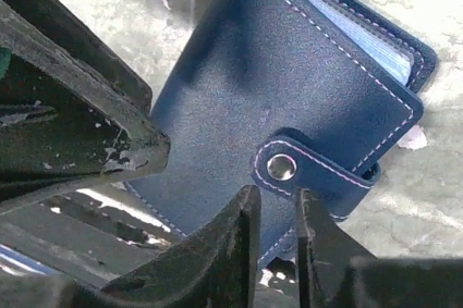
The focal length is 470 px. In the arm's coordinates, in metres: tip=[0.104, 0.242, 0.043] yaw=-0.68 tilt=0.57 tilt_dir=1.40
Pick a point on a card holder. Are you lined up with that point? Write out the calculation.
Card holder: at (288, 103)
Spot straight below the gripper: (290, 180)
Error right in the image ≈ -0.002 m
Error up in the image ≈ 0.026 m
Image right, in the arm's axes = (cos(yaw), sin(yaw)) = (cos(-0.68), sin(-0.68)) = (0.778, -0.629)
Image up, in the arm's axes = (-sin(yaw), cos(yaw)) = (0.629, 0.778)
Move = error right * image right + error up * image up = -0.002 * (0.778, -0.629) + 0.026 * (0.629, 0.778) = (0.015, 0.021) m
Target = tip + move = (0.104, 0.242) + (0.015, 0.021) = (0.119, 0.263) m
Length of the move = sqrt(0.015^2 + 0.021^2) = 0.026 m
Lined up (within 0.02 m)? 0.026 >= 0.02, so no
